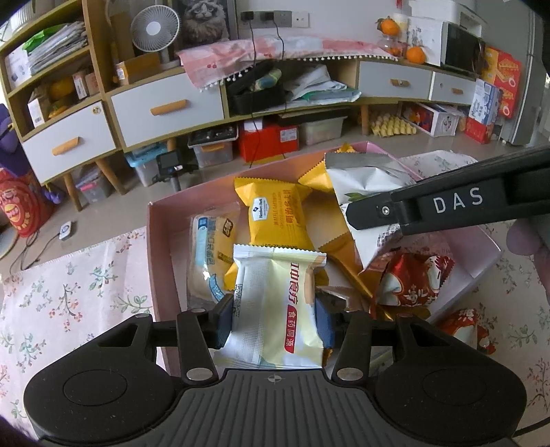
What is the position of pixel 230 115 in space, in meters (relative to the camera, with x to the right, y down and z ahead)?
(-0.156, -0.427, 0.815)

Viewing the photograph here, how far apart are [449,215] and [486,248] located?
13.0cm

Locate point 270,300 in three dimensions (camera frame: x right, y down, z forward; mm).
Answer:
(-3, 37, 149)

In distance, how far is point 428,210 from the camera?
96 millimetres

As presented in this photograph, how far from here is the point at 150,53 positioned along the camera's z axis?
589 millimetres

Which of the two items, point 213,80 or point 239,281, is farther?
point 213,80

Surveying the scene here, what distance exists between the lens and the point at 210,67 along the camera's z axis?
2.171 ft

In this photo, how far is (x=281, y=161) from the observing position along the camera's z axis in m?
0.25

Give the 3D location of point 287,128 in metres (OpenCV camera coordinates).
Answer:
(0.045, -0.417, 0.924)

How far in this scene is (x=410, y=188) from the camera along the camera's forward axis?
9.9cm

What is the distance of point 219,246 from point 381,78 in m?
1.08

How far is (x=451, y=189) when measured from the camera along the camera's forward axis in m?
0.08

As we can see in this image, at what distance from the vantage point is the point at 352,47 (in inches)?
30.48

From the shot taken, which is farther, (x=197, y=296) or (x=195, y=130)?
(x=195, y=130)

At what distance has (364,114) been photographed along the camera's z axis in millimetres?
1024

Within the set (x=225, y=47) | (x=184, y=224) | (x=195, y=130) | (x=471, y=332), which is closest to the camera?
(x=471, y=332)

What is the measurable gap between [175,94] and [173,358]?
0.81m

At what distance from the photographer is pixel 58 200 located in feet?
2.43

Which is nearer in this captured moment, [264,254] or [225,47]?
[264,254]

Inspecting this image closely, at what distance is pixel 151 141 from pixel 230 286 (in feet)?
2.63

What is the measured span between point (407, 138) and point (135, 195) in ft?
4.21

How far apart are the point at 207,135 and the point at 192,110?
123mm

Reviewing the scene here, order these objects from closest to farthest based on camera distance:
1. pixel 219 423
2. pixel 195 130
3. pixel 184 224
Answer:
pixel 219 423 → pixel 184 224 → pixel 195 130
